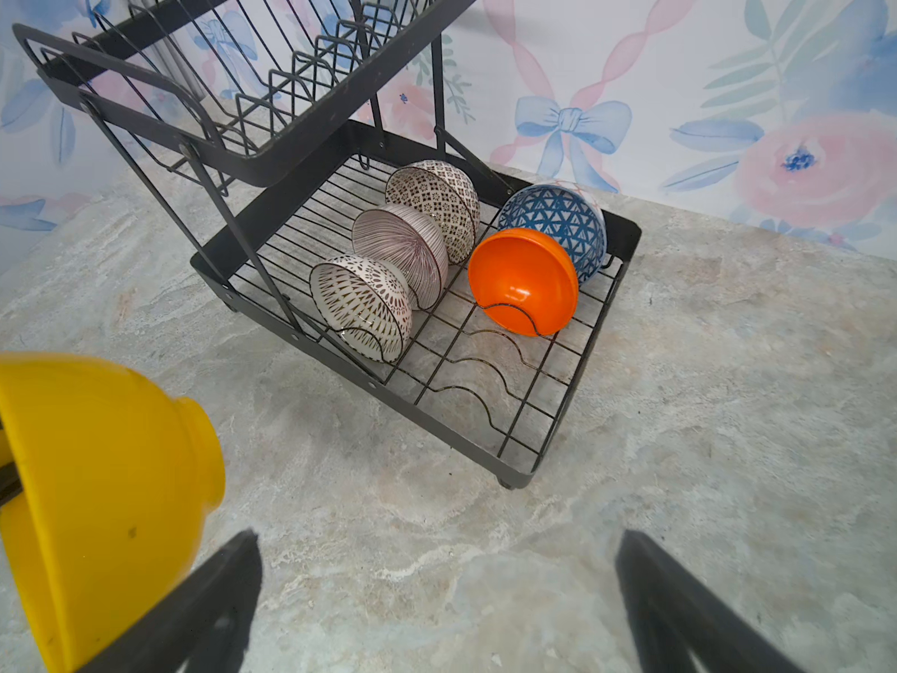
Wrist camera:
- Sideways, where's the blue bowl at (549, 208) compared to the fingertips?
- Right by 11.1 cm.
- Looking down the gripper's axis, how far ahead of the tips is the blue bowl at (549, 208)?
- 31.7 cm.
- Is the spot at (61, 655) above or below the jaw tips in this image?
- Below.
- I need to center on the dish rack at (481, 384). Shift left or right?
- Right.
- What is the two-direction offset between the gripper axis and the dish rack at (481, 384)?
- Right by 4.7 cm, down by 13.1 cm.
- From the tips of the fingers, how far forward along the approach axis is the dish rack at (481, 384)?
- 26.7 cm.
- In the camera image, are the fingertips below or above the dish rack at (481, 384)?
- Below.
